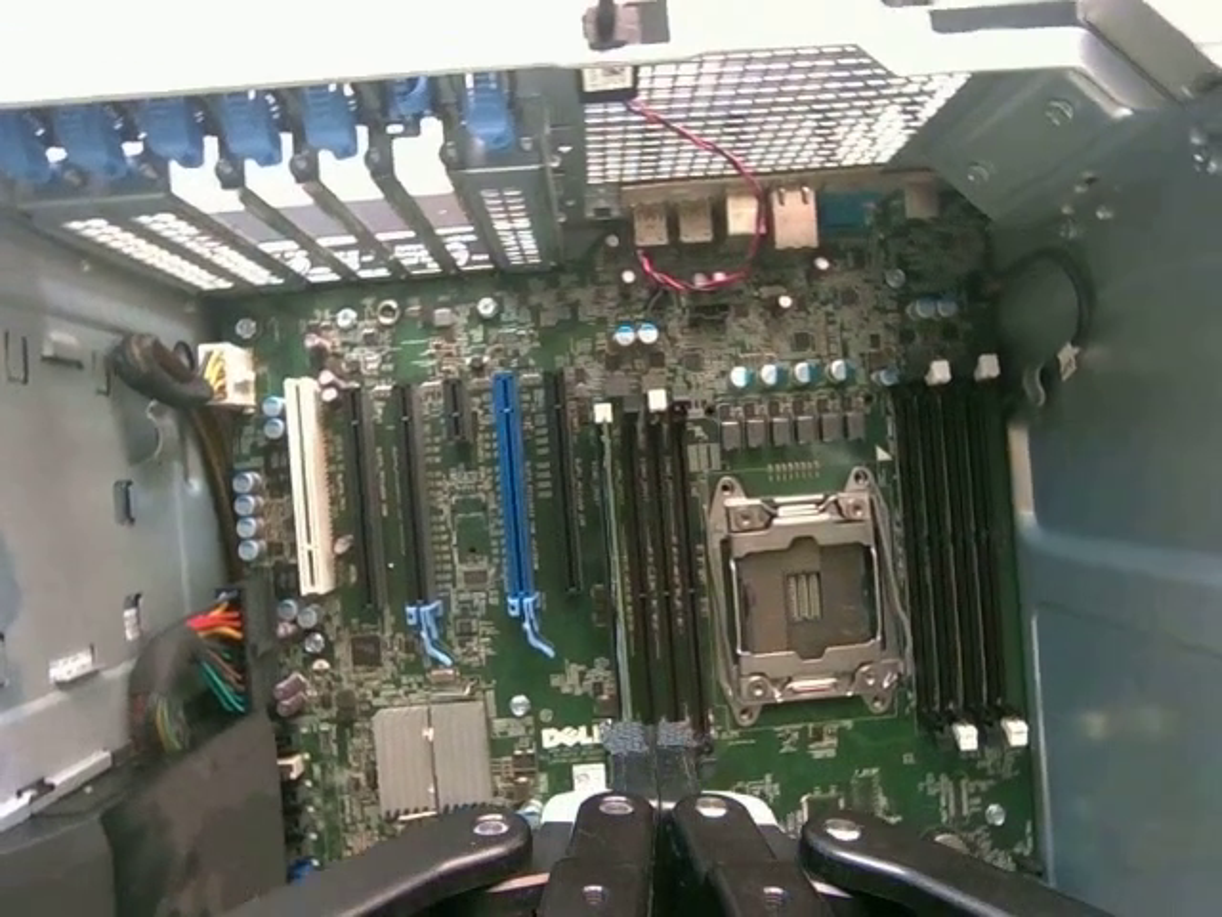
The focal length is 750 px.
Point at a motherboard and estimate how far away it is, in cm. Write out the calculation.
Pixel: (583, 505)
Opposite edges: (278, 586), (1005, 525)
Span in pixels = √((1005 - 278)² + (586 - 525)²) = 730 px
Actual span ≈ 30.5 cm
Depth = focal length × actual span / span in pixels = 750 × 30.5 / 730 = 31.3 cm
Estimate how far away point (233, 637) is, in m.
0.287
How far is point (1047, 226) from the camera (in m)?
0.270
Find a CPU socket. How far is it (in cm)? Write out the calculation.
Pixel: (808, 631)
Opposite edges: (794, 497), (814, 700)
Span in pixels = √((814 - 794)² + (700 - 497)²) = 204 px
Actual span ≈ 8.5 cm
Depth = focal length × actual span / span in pixels = 750 × 8.5 / 204 = 31.2 cm
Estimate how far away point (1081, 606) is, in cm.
27.9
